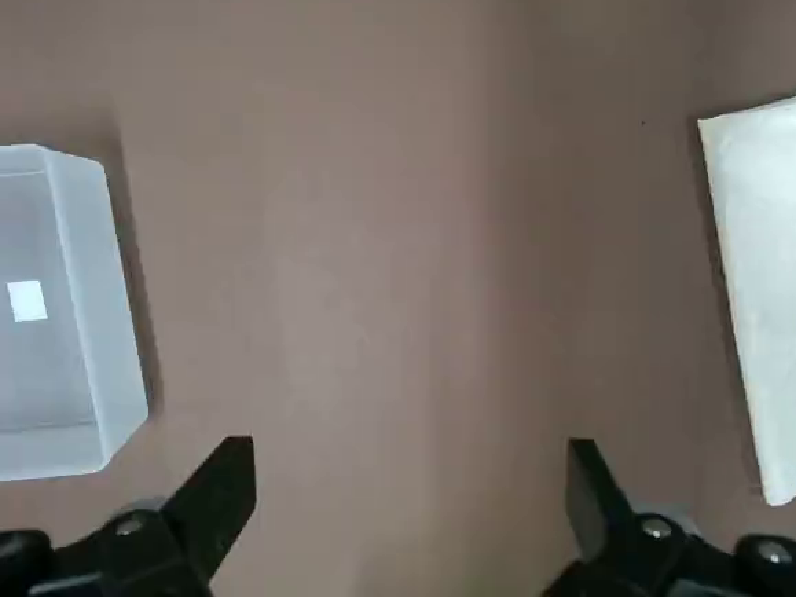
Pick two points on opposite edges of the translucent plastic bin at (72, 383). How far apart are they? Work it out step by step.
Actual size ≈ 31.3 cm
Opposite edges: (73, 157), (73, 473)
Size in pixels = 473 - 157 = 316 px
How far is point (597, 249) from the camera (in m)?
0.612
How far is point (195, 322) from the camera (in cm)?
61.1
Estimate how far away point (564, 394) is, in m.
0.637
